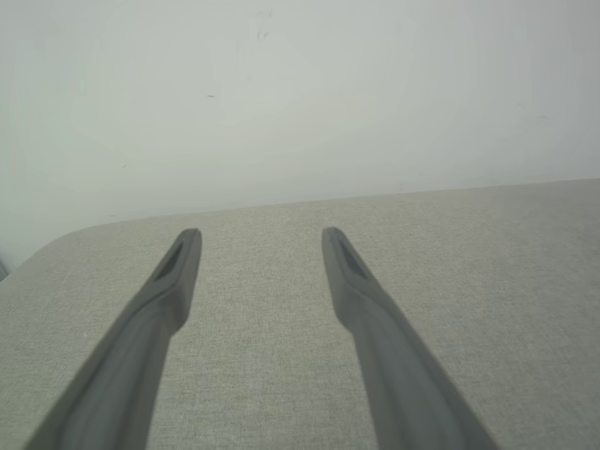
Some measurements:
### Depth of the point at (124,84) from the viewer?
53.3 centimeters

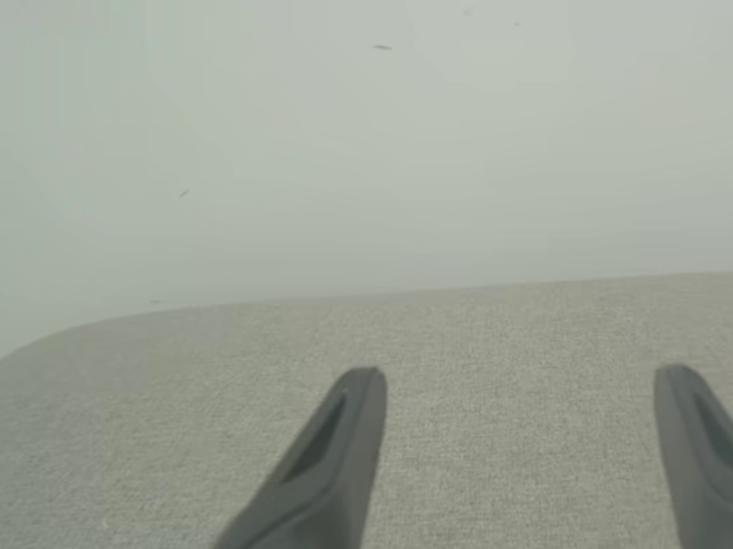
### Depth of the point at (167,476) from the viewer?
35.2 centimeters

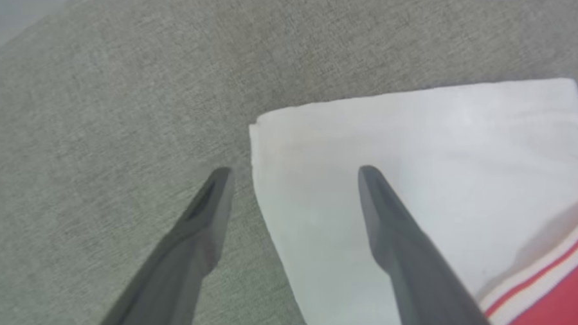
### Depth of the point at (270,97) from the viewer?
12.8 centimeters

